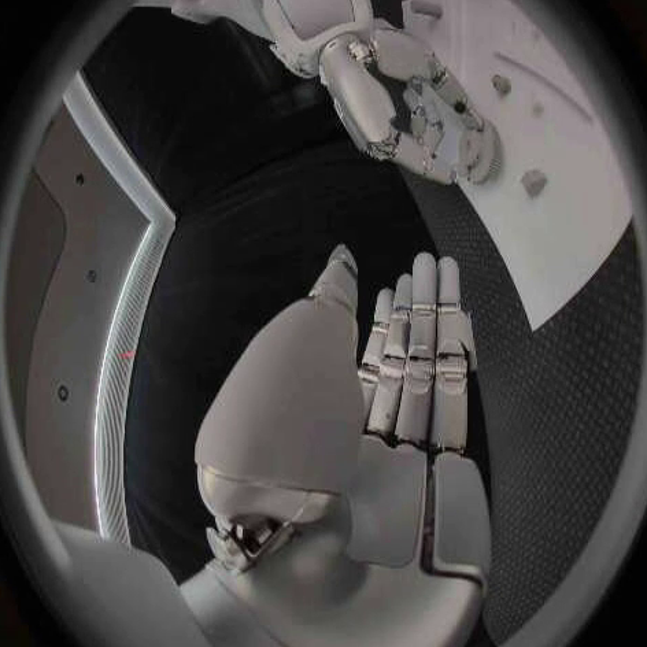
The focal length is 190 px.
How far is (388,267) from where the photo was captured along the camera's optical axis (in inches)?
27.53

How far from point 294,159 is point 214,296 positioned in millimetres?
938

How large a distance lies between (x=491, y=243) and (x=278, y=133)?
4.767 feet

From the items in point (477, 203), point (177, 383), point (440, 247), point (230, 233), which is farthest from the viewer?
point (230, 233)

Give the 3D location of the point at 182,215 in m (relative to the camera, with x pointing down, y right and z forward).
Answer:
(-0.813, -1.334, 1.392)

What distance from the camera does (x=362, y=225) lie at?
79.6 centimetres

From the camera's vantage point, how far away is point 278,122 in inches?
39.75

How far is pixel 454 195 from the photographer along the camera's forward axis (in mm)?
220

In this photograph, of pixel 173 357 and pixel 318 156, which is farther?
pixel 318 156

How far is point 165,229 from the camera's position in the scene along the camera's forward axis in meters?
1.258

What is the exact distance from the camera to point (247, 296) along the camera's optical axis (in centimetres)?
81.8

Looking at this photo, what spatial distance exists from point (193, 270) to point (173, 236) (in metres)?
0.689

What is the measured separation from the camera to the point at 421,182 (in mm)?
313

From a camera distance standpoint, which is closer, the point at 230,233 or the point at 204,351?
the point at 204,351

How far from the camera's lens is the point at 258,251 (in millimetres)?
899

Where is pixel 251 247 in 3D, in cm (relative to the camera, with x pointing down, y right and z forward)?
(-32.0, -38.0, 92.7)

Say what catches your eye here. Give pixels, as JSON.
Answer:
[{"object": "board", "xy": [572, 228]}]

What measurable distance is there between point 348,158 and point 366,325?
3.027 ft
